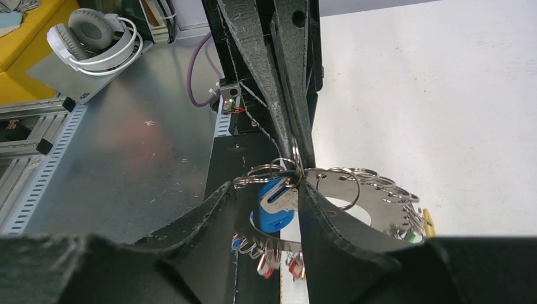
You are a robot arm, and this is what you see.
Q1. In this picture, how far from the camera is the blue-tagged key at 278,197?
A1. around 16 centimetres

Q2. Does the hand's line of travel pass the blue-tagged key at 278,197 at a distance of 3.6 centimetres or less? True or false?
A2. true

